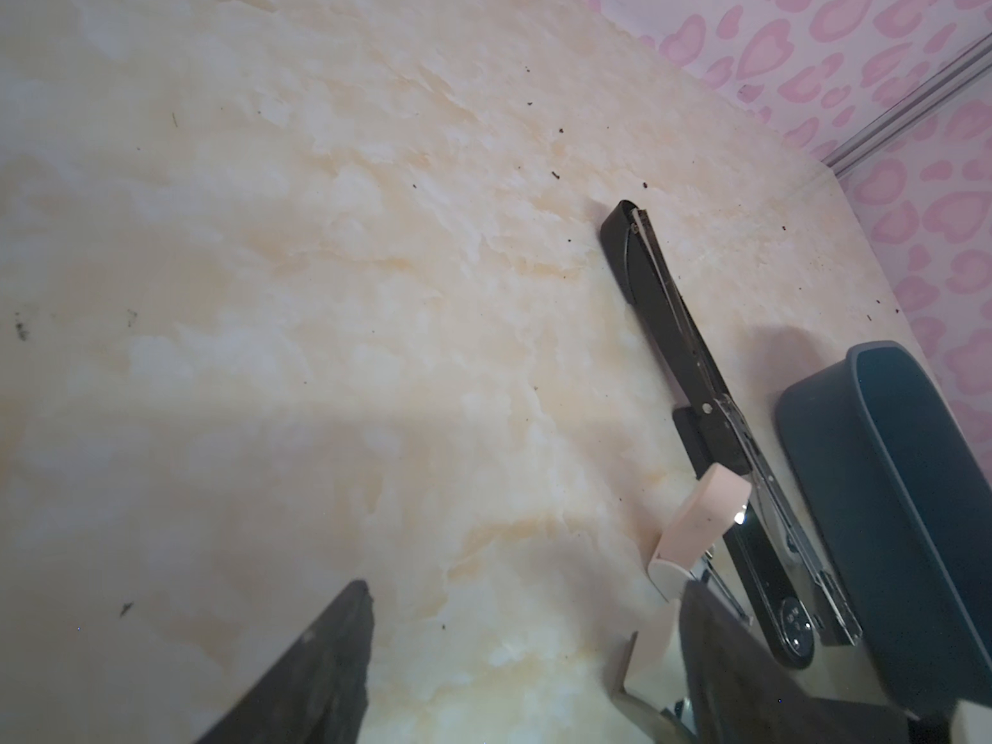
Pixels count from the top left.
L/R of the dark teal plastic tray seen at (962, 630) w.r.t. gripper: right
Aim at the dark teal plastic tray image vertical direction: down
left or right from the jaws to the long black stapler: right
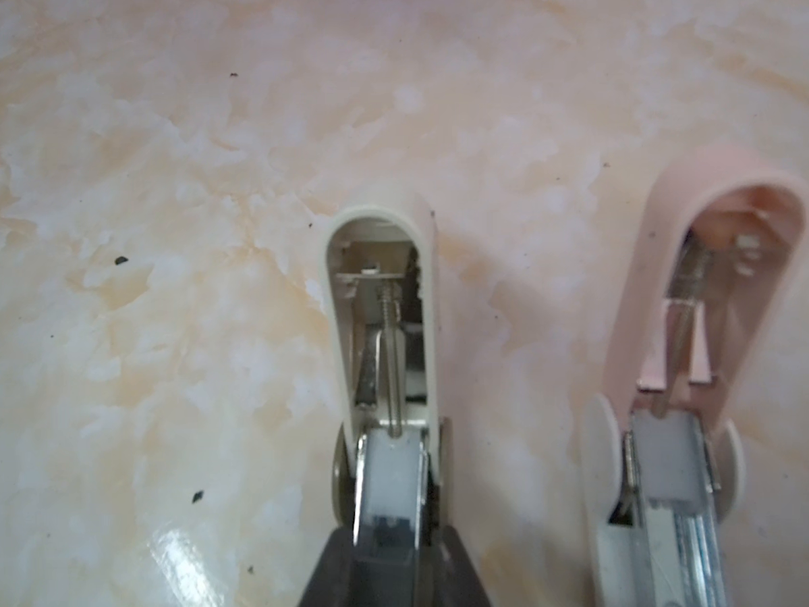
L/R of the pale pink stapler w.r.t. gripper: right
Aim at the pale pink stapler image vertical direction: up
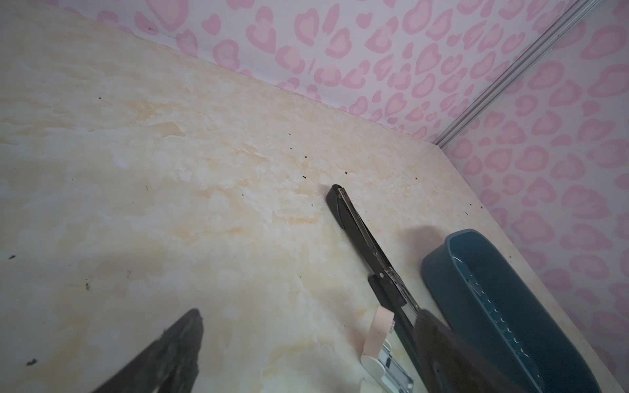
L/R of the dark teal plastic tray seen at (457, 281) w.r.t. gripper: right
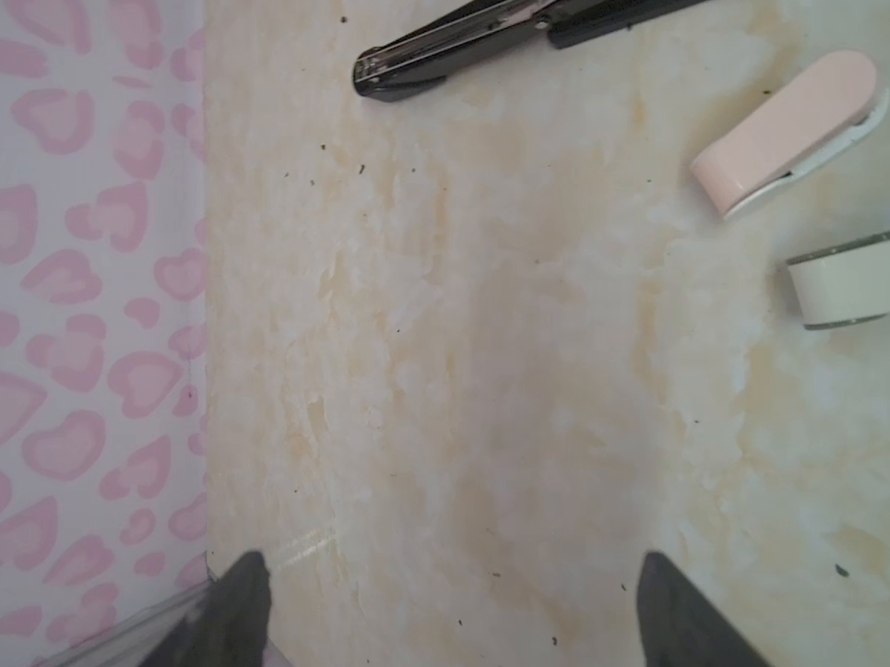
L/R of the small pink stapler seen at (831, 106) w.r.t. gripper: right
